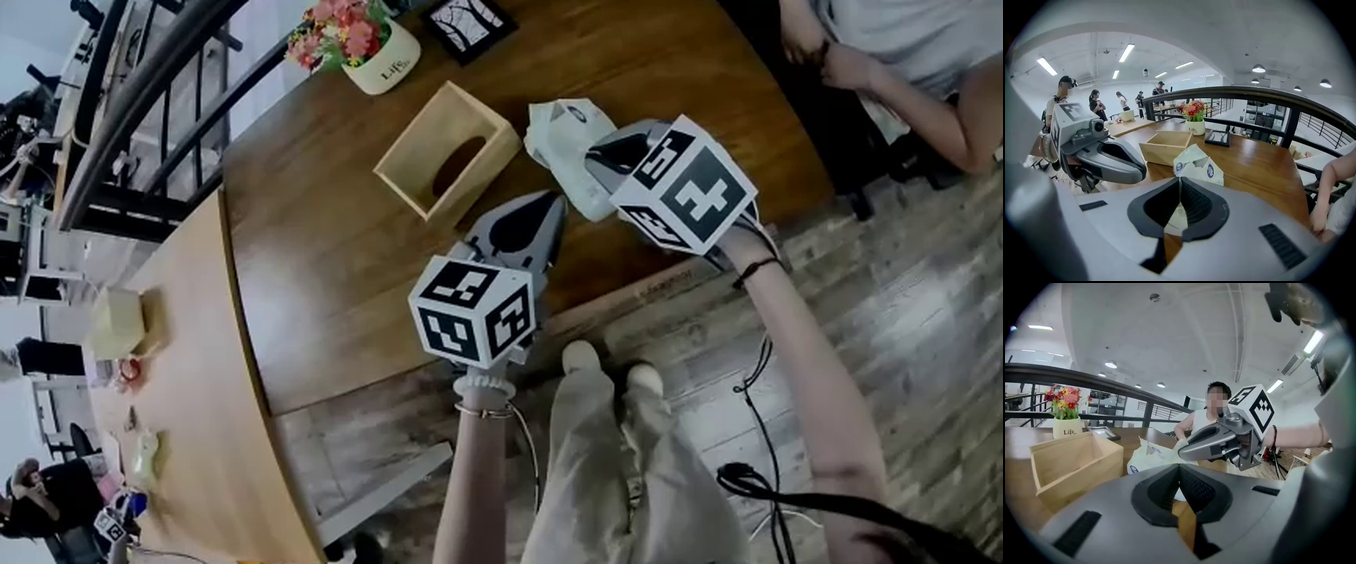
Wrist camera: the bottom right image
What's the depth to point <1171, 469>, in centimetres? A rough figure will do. 9 cm
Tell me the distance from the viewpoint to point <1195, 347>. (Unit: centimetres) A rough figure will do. 230 cm
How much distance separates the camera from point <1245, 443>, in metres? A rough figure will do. 0.13 m
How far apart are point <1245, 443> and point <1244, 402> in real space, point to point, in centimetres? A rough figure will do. 8 cm
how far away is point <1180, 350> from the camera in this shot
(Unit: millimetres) 2609 mm
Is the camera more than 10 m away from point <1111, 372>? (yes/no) No
